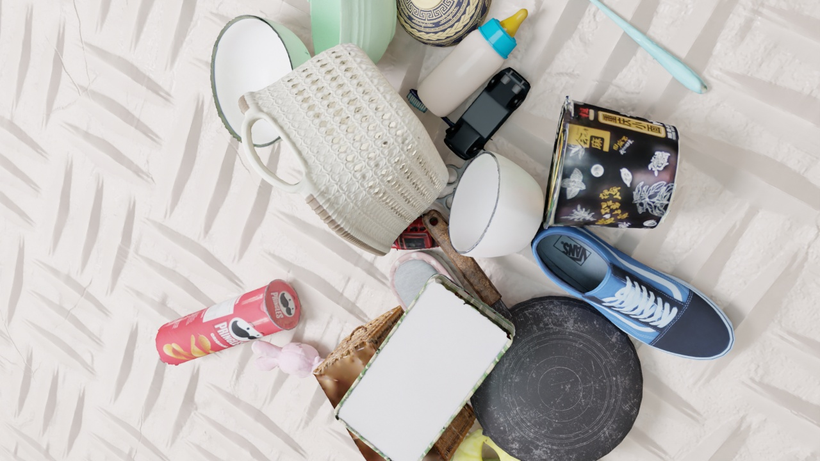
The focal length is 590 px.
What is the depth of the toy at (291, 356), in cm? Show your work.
Edge pixels: (251, 347), (322, 360)
True size across the view: about 10.3 cm
Size in the image = sqrt((322 - 251)^2 + (360 - 347)^2) = 72 px
Depth = focal length * true size / size in the image = 590 * 10.3 / 72 = 84.4 cm
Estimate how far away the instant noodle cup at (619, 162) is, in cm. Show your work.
Edge pixels: (551, 161), (678, 161)
True size across the view: about 12.8 cm
Size in the image = 678 - 551 = 127 px
Depth = focal length * true size / size in the image = 590 * 12.8 / 127 = 59.5 cm
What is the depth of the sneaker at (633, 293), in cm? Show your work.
Edge pixels: (532, 242), (731, 348)
True size across the view: about 24.2 cm
Size in the image = sqrt((731 - 532)^2 + (348 - 242)^2) = 225 px
Depth = focal length * true size / size in the image = 590 * 24.2 / 225 = 63.5 cm
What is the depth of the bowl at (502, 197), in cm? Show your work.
Edge pixels: (491, 151), (491, 257)
True size across the view: about 11.6 cm
Size in the image = 257 - 151 = 106 px
Depth = focal length * true size / size in the image = 590 * 11.6 / 106 = 64.6 cm
